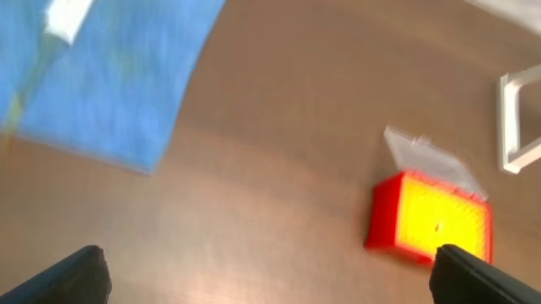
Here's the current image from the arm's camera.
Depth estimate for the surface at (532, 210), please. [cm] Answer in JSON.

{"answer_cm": 55.9}

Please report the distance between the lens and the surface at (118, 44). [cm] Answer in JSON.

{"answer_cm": 40.6}

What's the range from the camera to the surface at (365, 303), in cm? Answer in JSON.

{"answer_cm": 42.2}

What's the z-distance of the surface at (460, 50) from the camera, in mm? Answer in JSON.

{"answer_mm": 612}

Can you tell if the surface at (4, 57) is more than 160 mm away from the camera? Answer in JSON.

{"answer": true}

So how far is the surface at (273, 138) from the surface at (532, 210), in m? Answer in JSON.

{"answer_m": 0.409}

